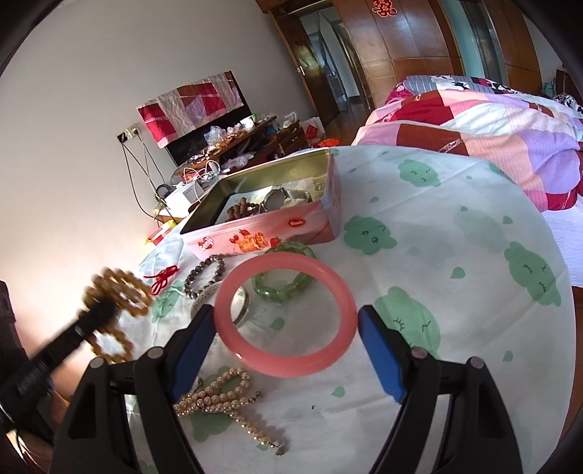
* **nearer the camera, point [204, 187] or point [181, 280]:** point [181, 280]
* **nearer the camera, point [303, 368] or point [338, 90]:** point [303, 368]
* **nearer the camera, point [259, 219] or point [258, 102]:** point [259, 219]
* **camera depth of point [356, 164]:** 312 mm
